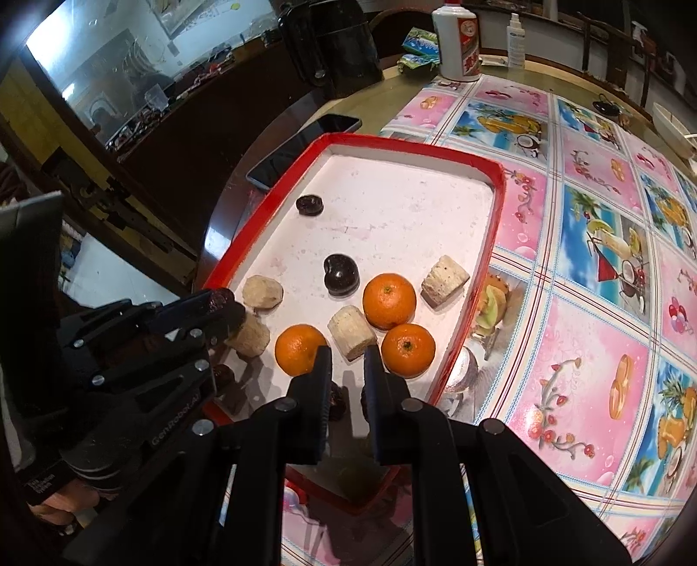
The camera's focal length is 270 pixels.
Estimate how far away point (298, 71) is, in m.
0.385
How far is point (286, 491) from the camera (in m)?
0.152
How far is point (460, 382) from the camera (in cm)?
16.1
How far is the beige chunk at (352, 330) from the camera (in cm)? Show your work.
Actual size ≈ 2.4 cm
Edges: (335, 342), (366, 322)
Size in the image = sqrt((366 - 335)^2 + (342 - 322)^2) = 37 px
Distance = focal length * actual size / size in the image = 270 * 2.4 / 37 = 17.5 cm
